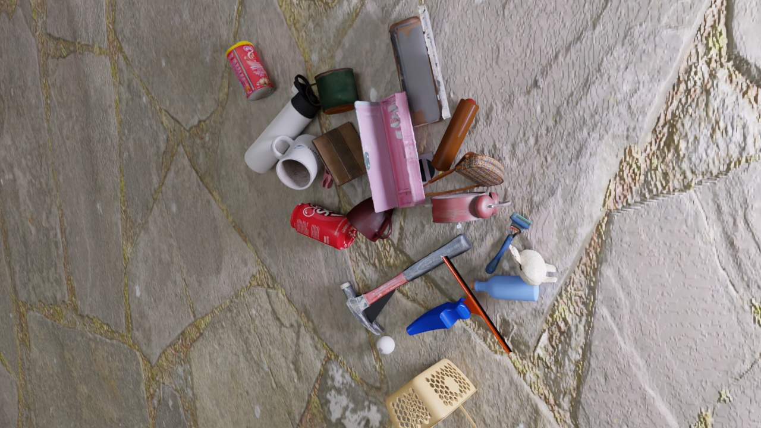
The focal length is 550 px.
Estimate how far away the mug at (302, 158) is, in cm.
120.2
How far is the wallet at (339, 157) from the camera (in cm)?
118.3
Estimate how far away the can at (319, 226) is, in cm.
123.6
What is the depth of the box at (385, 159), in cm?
111.0
